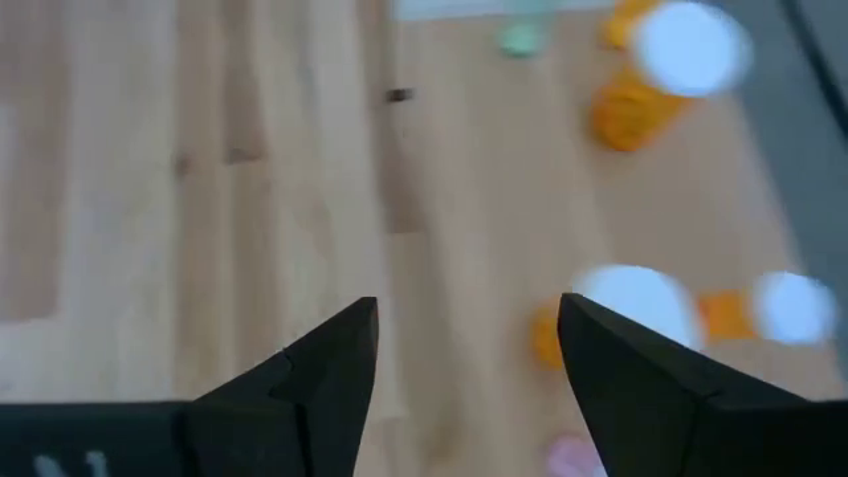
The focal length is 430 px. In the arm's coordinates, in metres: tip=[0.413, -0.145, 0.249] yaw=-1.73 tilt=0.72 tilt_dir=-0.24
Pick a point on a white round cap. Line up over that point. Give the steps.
White round cap: pixel (793, 302)
Where the gripper would land: (419, 372)
Error right in the image ≈ 0.132 m
Error up in the image ≈ 0.015 m
Image right, in the arm's axes = (cos(yaw), sin(yaw)) = (cos(-1.73), sin(-1.73)) = (-0.159, -0.987)
Image up, in the arm's axes = (-sin(yaw), cos(yaw)) = (0.987, -0.159)
Move = error right · image right + error up · image up = 0.132 · (-0.159, -0.987) + 0.015 · (0.987, -0.159) = (-0.006, -0.133) m
New position = tip + move = (0.413, -0.145) + (-0.006, -0.133) = (0.407, -0.278) m
Length of the move = √((-0.006)² + (-0.133)²) = 0.133 m
Lined up to begin with (within 0.02 m)? 0.133 ≥ 0.02, so no
